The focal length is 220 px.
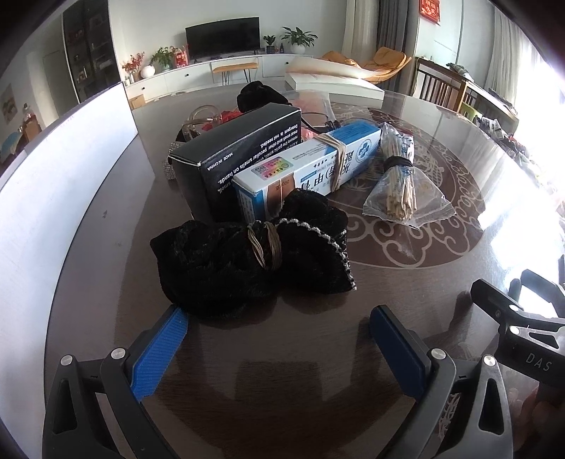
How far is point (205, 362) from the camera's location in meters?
0.131

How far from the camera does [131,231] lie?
0.666ft

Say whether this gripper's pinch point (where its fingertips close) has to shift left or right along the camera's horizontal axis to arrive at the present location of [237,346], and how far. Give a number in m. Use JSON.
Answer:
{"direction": "left", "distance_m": 0.028}

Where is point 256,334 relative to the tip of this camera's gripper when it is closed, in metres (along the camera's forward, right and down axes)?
(0.014, -0.015, 0.032)

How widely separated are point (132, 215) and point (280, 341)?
21.4cm

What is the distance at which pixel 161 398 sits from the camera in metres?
0.110

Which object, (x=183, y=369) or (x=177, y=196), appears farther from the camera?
(x=177, y=196)

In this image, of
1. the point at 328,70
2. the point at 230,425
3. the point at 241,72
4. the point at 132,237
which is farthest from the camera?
the point at 241,72

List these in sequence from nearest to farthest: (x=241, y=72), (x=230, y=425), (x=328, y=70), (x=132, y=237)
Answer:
(x=230, y=425), (x=132, y=237), (x=328, y=70), (x=241, y=72)

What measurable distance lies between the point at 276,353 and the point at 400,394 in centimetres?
10.2

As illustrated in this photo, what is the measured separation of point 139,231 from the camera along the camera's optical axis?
20.3cm

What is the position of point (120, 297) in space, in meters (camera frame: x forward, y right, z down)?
(0.158, -0.145, 0.052)

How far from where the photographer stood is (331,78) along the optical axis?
1.562 ft

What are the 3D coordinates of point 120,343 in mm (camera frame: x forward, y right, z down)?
(133, -133, 86)

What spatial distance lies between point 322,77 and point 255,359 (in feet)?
2.162

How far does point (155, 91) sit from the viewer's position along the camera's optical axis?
257.0cm

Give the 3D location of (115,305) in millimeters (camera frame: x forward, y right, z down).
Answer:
(153, -149, 59)

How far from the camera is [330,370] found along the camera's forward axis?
128mm

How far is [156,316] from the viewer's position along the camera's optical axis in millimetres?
152

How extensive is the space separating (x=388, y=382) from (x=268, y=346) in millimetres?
94

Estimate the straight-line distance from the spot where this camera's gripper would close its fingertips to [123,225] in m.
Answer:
0.202

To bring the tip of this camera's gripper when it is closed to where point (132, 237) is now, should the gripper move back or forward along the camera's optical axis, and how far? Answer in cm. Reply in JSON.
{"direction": "forward", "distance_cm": 6.7}

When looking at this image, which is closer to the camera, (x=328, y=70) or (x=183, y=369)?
(x=183, y=369)

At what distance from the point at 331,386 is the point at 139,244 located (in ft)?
0.708

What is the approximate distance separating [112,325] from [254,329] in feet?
0.431

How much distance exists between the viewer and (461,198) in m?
0.256

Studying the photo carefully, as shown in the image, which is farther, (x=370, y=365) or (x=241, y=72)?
(x=241, y=72)
